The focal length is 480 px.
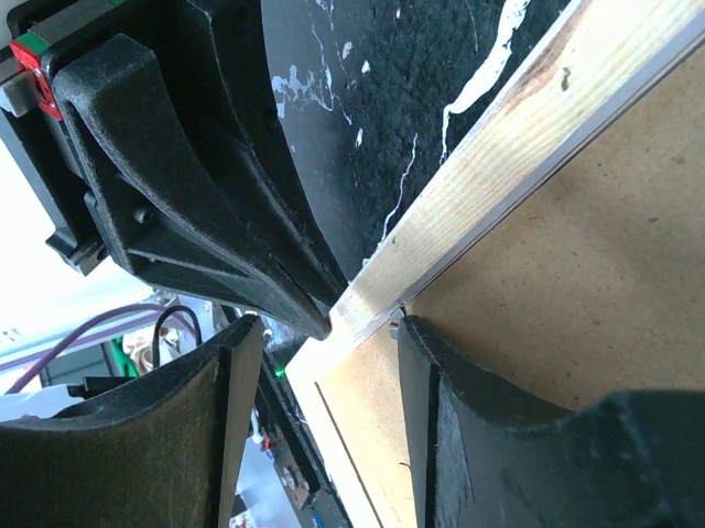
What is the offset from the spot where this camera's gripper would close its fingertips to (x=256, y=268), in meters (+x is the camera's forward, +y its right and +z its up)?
(0.009, -0.024, 0.017)

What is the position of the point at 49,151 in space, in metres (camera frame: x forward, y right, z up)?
(0.134, -0.086, 0.032)

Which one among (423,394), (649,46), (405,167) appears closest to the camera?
(649,46)

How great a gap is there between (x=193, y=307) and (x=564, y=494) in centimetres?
53.5

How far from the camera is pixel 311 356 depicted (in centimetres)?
22.5

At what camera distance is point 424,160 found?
5.54 inches

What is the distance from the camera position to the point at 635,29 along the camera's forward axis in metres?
0.07

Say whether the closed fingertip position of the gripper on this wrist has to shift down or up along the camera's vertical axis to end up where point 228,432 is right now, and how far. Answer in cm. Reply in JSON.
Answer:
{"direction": "down", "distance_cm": 1.8}

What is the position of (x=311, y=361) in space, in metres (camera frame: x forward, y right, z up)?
(0.227, -0.020, -0.046)

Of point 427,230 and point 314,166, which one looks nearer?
point 427,230

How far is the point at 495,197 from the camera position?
0.10 m

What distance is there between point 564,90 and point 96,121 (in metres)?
0.10

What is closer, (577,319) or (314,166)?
(577,319)

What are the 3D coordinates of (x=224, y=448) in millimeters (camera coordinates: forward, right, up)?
(101, -27, -39)

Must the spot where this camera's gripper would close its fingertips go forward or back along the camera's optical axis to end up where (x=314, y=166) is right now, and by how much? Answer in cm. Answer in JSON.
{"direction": "forward", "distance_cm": 5.3}

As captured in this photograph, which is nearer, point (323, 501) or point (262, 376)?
point (323, 501)

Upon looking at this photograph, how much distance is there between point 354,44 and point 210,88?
0.156ft

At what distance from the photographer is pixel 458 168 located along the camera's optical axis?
0.329ft

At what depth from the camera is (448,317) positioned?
135 mm

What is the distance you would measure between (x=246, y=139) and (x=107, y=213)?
48 mm

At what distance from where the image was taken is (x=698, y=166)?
0.07 m

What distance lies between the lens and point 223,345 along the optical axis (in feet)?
0.36

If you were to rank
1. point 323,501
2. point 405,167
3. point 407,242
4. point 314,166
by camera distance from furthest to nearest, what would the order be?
point 323,501 > point 314,166 > point 405,167 > point 407,242

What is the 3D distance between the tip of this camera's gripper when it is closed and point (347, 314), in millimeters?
21

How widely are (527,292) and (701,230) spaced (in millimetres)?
39

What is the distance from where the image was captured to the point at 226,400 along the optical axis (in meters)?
0.10

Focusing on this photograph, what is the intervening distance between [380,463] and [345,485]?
47 mm
